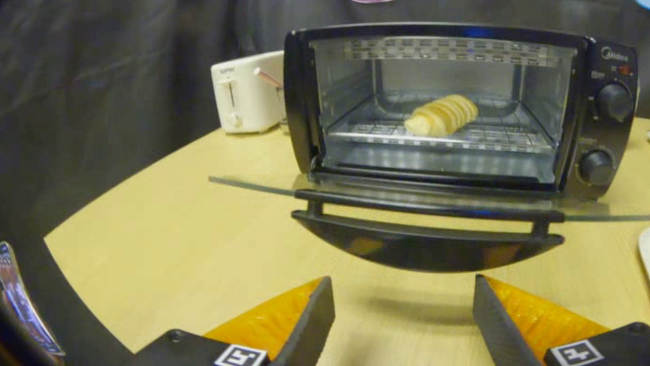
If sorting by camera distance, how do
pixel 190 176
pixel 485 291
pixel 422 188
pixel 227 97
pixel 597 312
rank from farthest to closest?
pixel 227 97 → pixel 190 176 → pixel 422 188 → pixel 597 312 → pixel 485 291

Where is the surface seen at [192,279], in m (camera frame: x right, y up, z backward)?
(-0.135, -0.106, -0.261)

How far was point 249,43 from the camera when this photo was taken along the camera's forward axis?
0.904 meters

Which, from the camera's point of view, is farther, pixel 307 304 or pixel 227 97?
pixel 227 97

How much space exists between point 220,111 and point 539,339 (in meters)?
0.648

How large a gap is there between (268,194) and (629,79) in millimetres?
423

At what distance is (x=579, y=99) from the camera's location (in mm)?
180

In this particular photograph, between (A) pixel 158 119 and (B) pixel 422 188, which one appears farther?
(A) pixel 158 119

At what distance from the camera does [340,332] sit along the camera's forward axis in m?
0.189

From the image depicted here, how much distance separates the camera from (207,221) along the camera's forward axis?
34.9cm

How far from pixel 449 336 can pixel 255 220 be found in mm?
240

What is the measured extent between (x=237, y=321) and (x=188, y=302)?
16.8cm

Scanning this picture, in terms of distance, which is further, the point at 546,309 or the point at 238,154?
the point at 238,154

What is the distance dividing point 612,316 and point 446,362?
0.457 ft

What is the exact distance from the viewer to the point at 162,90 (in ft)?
2.442

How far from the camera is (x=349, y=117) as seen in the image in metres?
0.384

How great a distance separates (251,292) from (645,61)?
0.960 meters

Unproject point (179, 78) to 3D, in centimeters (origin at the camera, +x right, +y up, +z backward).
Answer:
(-45.4, 32.9, -77.4)

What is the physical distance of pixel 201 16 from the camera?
2.412ft

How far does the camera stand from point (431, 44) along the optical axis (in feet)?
0.731

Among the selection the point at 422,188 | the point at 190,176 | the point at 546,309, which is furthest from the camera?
the point at 190,176

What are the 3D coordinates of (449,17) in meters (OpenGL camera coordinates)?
(0.279, 0.472, -0.590)

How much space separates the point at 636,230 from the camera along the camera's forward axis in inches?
7.31
